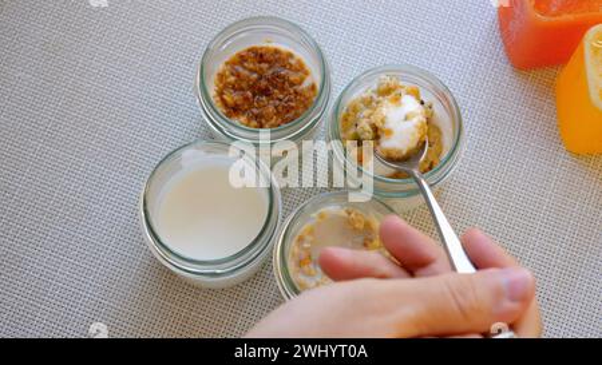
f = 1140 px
Looking at the picture, what's the actual width of the glass jar at <213, 266>? I need it in meters.
0.079

Find the true width of the food in jar at <264, 87>. I need it in meters.
0.060

Edge to edge, how wide is the jar filled with white milk? I need it in meters.
0.082

